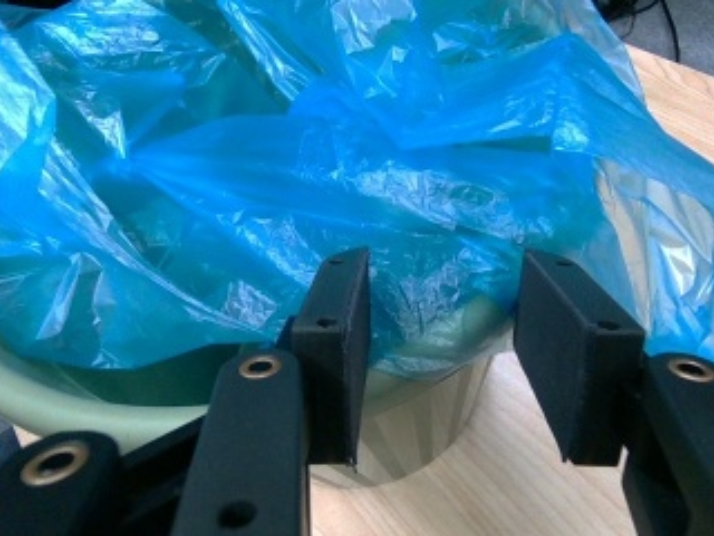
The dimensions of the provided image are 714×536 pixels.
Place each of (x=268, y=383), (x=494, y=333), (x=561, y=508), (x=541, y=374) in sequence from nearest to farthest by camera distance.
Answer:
(x=268, y=383) → (x=541, y=374) → (x=494, y=333) → (x=561, y=508)

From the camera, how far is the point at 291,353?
7.6 centimetres

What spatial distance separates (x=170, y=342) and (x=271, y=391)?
71 mm

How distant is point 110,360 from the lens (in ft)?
0.410

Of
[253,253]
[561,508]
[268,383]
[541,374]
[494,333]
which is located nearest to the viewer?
[268,383]

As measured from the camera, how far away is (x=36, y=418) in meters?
0.096

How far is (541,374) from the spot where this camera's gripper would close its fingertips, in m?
0.029

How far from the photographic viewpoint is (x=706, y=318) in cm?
12.1

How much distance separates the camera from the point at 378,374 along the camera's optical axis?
0.397 ft

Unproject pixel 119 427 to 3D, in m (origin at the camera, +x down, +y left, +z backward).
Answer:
(0.031, 0.045, -0.096)

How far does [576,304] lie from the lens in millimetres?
79

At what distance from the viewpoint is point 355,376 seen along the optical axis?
84 mm

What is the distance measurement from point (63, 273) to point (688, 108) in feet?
1.524

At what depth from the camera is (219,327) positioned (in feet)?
0.421

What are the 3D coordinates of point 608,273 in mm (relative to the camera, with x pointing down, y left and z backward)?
(2, -70, -129)

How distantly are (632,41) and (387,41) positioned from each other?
5.083 ft

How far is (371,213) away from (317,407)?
0.082 meters

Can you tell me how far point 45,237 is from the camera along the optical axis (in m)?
0.146

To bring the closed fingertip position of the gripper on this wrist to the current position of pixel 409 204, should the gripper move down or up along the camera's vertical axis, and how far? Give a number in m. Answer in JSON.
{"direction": "up", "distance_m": 0.028}

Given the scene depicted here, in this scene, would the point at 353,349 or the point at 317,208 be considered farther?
the point at 317,208

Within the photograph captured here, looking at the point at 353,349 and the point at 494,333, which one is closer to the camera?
the point at 353,349

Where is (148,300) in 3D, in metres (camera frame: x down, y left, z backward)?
(0.009, 0.055, -0.134)

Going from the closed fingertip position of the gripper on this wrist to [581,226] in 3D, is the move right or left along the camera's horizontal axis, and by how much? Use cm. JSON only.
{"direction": "right", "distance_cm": 4.5}

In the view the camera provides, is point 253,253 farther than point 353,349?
Yes

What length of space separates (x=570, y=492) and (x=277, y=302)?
209 mm

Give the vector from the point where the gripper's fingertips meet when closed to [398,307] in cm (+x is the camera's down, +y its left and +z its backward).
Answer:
(0.2, 0.7, -1.3)

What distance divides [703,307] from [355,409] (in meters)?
0.102
